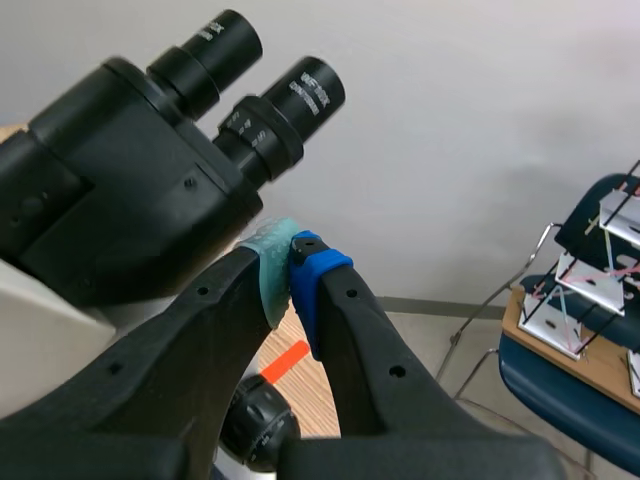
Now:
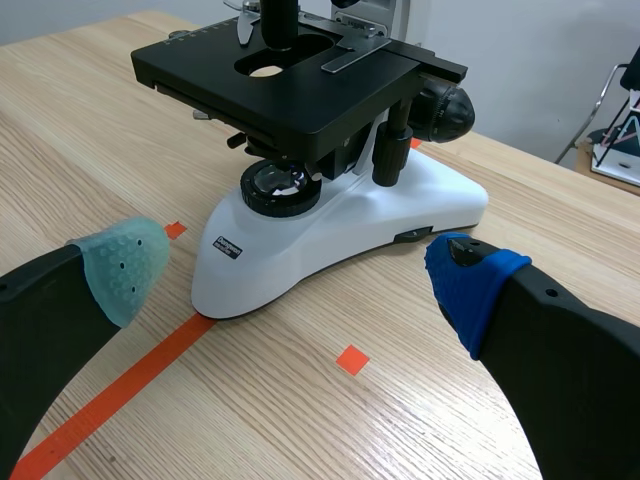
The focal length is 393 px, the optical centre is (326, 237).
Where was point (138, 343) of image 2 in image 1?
out of view
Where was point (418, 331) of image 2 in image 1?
out of view
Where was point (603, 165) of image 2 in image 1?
[530, 322]
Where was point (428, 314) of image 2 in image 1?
out of view
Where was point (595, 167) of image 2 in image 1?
[522, 324]
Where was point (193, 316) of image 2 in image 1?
out of view
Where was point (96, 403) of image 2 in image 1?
out of view
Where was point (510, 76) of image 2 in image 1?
[456, 207]
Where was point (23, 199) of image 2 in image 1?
out of view
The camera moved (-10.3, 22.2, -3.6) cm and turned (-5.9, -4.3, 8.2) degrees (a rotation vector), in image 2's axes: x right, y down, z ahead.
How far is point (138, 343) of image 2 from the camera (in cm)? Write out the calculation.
In image 1: out of view, so can't triangulate
Estimated depth ≈ 29.8 cm
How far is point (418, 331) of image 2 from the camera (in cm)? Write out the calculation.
In image 1: out of view, so can't triangulate
Estimated depth ≈ 32.2 cm
